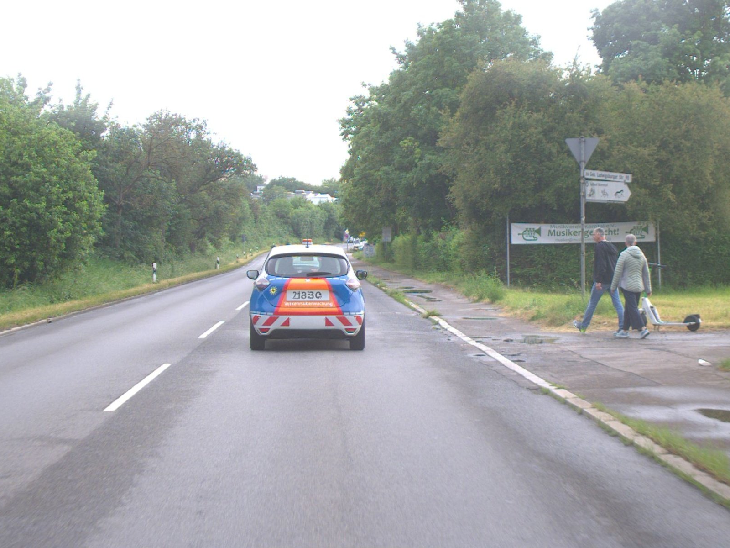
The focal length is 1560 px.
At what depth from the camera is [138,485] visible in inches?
387

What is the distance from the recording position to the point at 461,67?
78.3 meters

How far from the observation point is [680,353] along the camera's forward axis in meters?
20.8

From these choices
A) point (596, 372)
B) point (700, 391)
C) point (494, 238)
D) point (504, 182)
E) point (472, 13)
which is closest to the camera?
point (700, 391)

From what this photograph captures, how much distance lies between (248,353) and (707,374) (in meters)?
7.02

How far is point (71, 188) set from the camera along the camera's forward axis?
4765 cm

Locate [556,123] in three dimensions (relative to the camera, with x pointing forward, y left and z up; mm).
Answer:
(50815, -6225, 4853)

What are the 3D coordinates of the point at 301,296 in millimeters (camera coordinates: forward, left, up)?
(21941, 885, -318)

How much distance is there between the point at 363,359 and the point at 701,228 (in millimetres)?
32949

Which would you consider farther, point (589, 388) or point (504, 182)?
point (504, 182)

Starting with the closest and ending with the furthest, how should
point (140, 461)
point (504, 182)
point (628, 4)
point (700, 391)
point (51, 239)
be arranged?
point (140, 461) → point (700, 391) → point (51, 239) → point (504, 182) → point (628, 4)

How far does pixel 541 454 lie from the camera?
1153 cm

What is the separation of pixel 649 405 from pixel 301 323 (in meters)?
7.83

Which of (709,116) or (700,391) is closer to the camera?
(700,391)

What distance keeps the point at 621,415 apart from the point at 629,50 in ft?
190

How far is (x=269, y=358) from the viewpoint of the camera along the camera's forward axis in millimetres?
21350

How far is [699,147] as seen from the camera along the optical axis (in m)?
50.9

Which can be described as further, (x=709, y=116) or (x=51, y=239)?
(x=709, y=116)

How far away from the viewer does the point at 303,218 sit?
71.6 feet

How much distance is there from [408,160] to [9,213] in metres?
34.0

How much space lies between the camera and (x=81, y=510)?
352 inches

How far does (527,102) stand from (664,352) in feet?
98.5

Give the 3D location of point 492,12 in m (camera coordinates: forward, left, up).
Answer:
(77.12, -6.27, 12.78)
